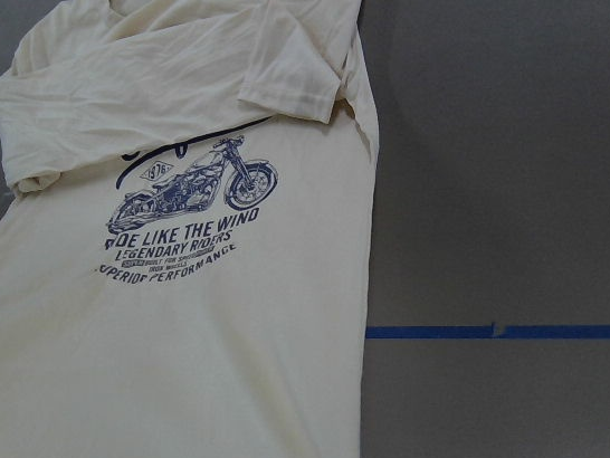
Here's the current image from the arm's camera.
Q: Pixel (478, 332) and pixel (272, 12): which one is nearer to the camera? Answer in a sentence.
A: Pixel (478, 332) and pixel (272, 12) differ in depth, and the closer of them is pixel (478, 332).
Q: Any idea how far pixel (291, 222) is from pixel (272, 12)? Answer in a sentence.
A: A straight line from pixel (291, 222) to pixel (272, 12) would be 0.202m long.
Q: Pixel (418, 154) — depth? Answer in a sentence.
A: The depth of pixel (418, 154) is 0.436m.
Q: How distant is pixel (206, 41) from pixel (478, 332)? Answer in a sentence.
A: Taking depth into account, pixel (478, 332) and pixel (206, 41) are 0.363m apart.
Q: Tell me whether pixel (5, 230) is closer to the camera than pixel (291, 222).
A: No
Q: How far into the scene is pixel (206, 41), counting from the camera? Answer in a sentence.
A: Along the camera's viewing axis, pixel (206, 41) is 0.501m out.
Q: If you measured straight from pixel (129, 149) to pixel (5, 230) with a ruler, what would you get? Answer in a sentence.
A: The vector from pixel (129, 149) to pixel (5, 230) has a length of 0.171m.
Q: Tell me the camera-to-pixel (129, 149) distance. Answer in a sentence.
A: Pixel (129, 149) is at a depth of 0.526m.
